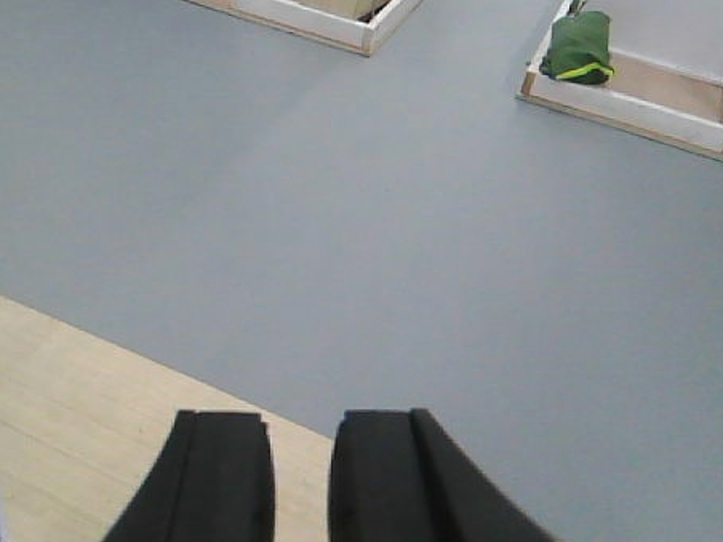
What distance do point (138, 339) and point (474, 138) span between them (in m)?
1.25

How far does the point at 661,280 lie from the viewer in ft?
6.49

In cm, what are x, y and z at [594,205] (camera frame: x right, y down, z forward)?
(62.3, -17.7, 218.9)

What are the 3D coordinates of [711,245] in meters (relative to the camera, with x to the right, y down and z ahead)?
(0.898, -0.067, 2.131)

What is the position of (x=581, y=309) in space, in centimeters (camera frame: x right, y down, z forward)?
(49.5, 8.7, 184.2)

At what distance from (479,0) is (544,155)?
3.869 ft

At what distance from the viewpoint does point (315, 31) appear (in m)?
2.70

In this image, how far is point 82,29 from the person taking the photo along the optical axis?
252.3cm

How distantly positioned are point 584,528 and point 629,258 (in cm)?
83.6

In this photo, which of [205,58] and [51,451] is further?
[205,58]

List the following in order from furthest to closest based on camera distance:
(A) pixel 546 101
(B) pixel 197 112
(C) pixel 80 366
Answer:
(A) pixel 546 101 → (B) pixel 197 112 → (C) pixel 80 366

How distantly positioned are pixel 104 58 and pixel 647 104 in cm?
167.5

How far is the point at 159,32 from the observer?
8.476 feet

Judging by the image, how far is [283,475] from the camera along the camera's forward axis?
4.382 ft

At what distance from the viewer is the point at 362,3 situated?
2.69 m

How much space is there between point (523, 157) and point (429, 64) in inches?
23.09

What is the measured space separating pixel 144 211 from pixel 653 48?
2002 millimetres

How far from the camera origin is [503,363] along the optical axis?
1665 mm

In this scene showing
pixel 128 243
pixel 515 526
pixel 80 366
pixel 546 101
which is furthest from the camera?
pixel 546 101

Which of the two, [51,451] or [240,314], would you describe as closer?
[51,451]

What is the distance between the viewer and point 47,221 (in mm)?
1759

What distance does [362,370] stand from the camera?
1.57m

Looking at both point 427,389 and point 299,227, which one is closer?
point 427,389
